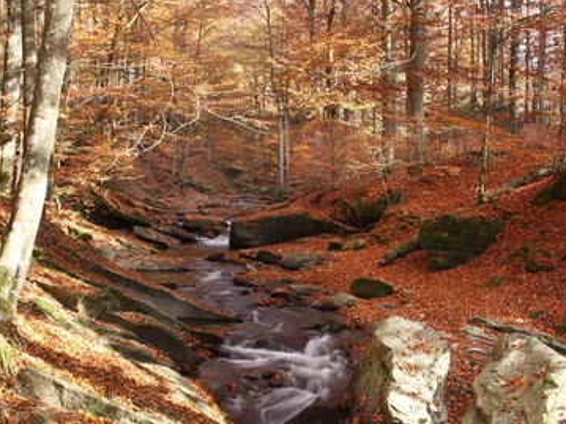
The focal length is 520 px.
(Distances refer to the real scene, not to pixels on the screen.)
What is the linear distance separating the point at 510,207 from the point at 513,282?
11.4 ft

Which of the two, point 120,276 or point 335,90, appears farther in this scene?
point 335,90

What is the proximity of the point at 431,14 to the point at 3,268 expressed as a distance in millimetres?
22527

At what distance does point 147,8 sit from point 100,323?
12995mm

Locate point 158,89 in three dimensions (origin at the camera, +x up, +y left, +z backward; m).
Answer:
(5.86, 5.89, -26.58)

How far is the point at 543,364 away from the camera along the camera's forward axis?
269 inches

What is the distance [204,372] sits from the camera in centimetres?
967

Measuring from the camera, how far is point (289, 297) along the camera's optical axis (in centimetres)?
1397

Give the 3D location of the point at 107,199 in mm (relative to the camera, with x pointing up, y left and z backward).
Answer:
(447, 6884, -21905)

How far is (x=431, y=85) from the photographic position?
25174 millimetres

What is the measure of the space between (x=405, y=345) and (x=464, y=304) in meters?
4.05

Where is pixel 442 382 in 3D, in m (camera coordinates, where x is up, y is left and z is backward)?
(-2.58, -2.41, -7.59)

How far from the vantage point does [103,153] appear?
14.3 m

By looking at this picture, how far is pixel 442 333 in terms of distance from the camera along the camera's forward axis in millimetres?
9699

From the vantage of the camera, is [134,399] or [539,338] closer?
[134,399]

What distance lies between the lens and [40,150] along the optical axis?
639 centimetres

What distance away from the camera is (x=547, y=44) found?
2663 cm

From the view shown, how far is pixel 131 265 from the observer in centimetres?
1618

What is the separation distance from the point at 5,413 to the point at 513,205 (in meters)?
13.6

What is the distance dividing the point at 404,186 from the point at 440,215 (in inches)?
197

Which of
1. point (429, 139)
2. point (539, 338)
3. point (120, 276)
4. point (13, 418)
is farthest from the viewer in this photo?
point (429, 139)

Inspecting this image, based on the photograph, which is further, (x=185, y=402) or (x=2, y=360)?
(x=185, y=402)

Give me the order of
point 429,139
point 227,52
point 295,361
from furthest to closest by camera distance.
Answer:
point 227,52 > point 429,139 > point 295,361
